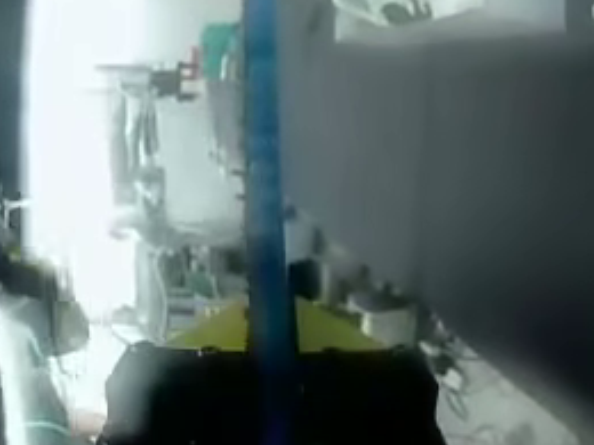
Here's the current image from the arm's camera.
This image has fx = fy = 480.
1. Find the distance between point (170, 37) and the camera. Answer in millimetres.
I'd say 4139 mm.
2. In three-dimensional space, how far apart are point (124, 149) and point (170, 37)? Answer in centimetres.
It's about 299.5 cm.
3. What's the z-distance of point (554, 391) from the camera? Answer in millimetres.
407 mm.
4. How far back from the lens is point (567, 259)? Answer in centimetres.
Close to 39.4 cm.
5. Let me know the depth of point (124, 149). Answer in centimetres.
Close to 158.8 cm.
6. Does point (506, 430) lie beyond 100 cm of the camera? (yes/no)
Yes.
